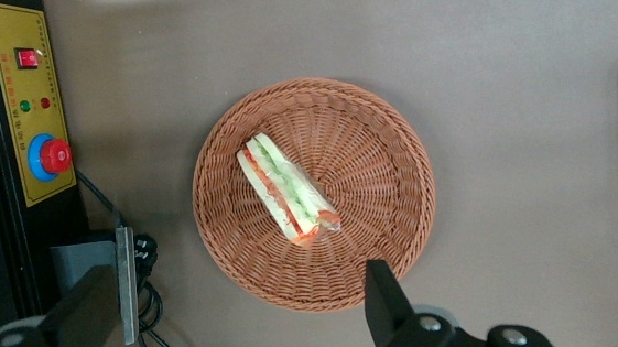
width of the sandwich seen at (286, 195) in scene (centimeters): 5.7
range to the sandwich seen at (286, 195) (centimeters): 47.4
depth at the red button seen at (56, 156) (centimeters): 52.9
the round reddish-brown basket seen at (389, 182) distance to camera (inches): 21.6
